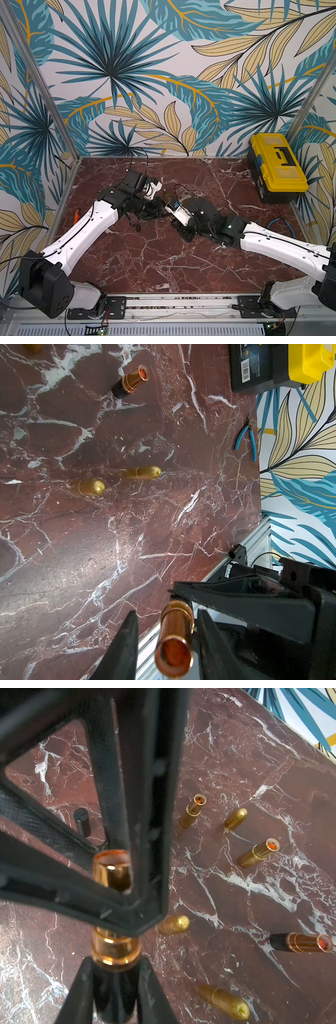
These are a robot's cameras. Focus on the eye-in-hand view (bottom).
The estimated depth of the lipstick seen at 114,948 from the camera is 0.07m.
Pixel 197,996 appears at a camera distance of 0.27m.
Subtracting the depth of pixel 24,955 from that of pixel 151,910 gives -0.15m.
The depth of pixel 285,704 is 0.50m.
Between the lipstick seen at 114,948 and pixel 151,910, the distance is 0.02m.
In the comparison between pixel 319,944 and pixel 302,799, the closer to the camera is pixel 319,944.
